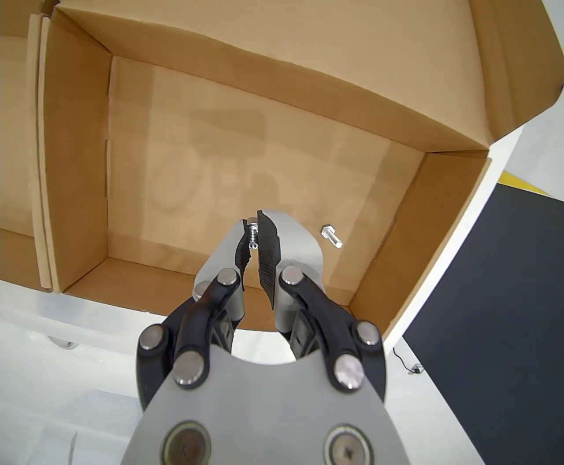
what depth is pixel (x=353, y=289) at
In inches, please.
10.5
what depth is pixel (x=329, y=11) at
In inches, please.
5.2
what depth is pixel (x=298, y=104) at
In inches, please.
7.2
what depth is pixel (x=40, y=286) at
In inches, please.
7.2
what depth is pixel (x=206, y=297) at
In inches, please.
3.1
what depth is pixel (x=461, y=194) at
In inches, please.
6.4
